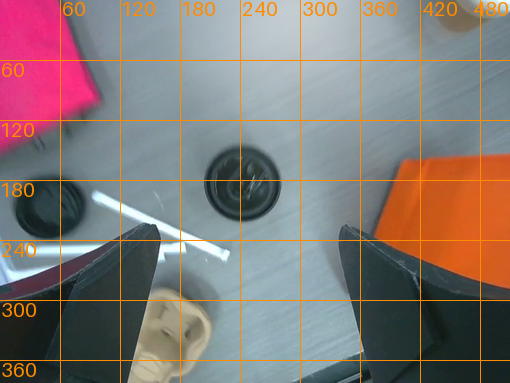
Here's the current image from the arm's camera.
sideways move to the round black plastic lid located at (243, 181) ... left: 1 centimeter
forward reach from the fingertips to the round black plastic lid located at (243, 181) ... 15 centimeters
